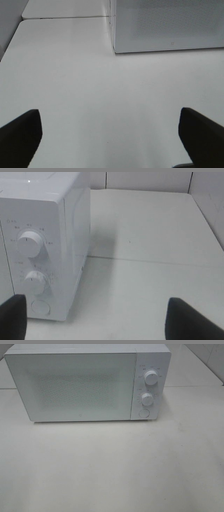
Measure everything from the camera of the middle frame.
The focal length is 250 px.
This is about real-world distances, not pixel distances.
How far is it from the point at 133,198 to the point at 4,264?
74.1 cm

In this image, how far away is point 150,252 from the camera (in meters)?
0.696

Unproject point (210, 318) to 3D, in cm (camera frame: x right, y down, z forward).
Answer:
(19.3, 12.3, 50.7)

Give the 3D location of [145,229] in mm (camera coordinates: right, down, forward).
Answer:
(108, -89, 814)

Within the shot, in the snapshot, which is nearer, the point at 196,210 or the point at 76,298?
the point at 76,298

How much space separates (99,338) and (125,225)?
459 mm

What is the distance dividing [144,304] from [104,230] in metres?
0.332

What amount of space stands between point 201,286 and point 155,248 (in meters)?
0.177

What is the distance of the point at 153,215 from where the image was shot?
0.902m

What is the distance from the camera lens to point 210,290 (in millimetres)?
580

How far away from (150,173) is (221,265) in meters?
0.557

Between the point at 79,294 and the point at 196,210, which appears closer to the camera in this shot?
the point at 79,294

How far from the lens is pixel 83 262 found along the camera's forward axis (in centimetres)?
58.7

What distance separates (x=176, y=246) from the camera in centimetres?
73.1

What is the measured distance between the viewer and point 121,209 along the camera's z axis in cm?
93.5

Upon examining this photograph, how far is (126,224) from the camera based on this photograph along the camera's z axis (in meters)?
0.841

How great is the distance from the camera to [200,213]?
932mm

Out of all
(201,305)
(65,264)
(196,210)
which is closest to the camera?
(65,264)

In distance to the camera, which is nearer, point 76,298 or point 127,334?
point 127,334

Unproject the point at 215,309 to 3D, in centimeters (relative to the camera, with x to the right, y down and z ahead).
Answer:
(21.3, 11.0, 53.0)

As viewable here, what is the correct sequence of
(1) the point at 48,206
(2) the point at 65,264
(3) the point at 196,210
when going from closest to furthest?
(1) the point at 48,206
(2) the point at 65,264
(3) the point at 196,210

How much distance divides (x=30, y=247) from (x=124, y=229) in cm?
47.8

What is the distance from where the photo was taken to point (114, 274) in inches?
24.07
